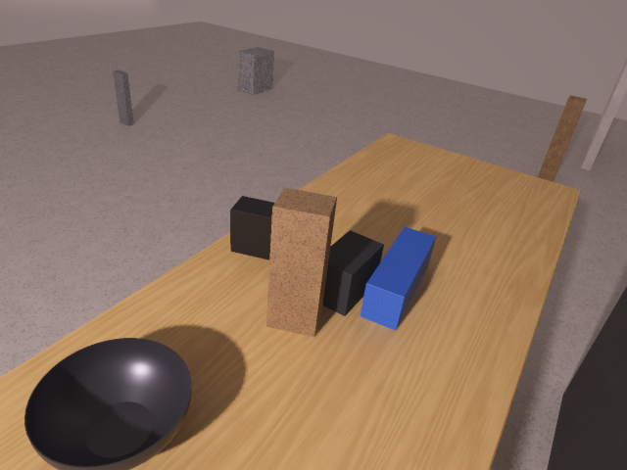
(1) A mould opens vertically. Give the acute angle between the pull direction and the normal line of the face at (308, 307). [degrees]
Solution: 90
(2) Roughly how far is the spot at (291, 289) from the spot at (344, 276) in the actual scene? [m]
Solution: 0.090
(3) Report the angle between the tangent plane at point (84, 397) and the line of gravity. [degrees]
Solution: 52
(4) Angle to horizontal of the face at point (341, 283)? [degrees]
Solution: 90
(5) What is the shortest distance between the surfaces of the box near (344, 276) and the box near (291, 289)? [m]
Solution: 0.014
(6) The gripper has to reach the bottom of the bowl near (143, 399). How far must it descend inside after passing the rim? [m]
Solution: 0.060
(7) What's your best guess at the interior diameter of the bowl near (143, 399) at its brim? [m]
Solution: 0.162
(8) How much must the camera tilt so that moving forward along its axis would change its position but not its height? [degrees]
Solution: 33
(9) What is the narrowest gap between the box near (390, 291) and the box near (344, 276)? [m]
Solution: 0.007
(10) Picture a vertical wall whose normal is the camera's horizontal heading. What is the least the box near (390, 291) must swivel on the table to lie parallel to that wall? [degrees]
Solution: 64
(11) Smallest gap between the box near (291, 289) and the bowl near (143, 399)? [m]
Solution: 0.153
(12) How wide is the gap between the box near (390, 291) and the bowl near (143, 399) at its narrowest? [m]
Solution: 0.282
